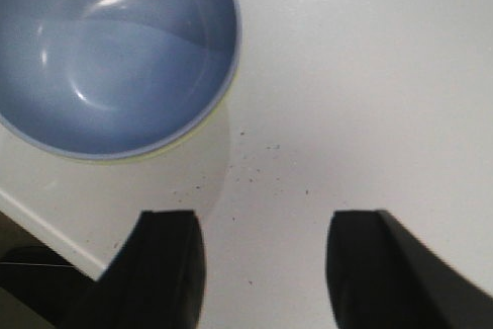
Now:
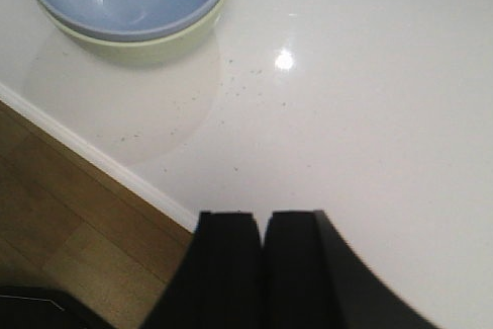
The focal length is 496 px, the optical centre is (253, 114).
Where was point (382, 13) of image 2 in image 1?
[425, 65]
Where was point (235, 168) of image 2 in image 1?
[249, 281]
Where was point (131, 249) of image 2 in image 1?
hidden
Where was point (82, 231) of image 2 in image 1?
hidden
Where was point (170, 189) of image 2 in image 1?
hidden
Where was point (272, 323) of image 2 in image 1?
on the gripper
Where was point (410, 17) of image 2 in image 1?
[460, 70]
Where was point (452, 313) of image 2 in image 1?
out of view
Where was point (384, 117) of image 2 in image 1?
[425, 210]
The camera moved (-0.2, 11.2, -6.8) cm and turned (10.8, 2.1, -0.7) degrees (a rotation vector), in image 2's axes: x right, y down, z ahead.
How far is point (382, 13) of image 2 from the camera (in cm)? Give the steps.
Same point in image 1: (425, 65)
Lens distortion: small
Corrected for the turn = (425, 65) rotated by (-10.8, -2.1, 0.7) degrees = (405, 161)
Parallax in y = 161 - 13 = 148 px
Pixels from centre = 161 - 114 = 47 px
Depth = (focal length · move down - pixels from centre · move ahead) / parallax = (496 · 11.2 - 47 · (-6.8)) / 148 = (5555.2 - (-319.6)) / 148 = 5874.8 / 148 = 39.7 cm
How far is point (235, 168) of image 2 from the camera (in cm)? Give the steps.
Same point in image 1: (249, 281)
Lens distortion: small
Corrected for the turn = (249, 281) rotated by (-10.8, -2.1, 0.7) degrees = (227, 394)
Parallax in y = 394 - 168 = 226 px
Pixels from centre = 394 - 114 = 280 px
Depth = (focal length · move down - pixels from centre · move ahead) / parallax = (496 · 11.2 - 280 · (-6.8)) / 226 = (5555.2 - (-1904)) / 226 = 7459.2 / 226 = 33.0 cm
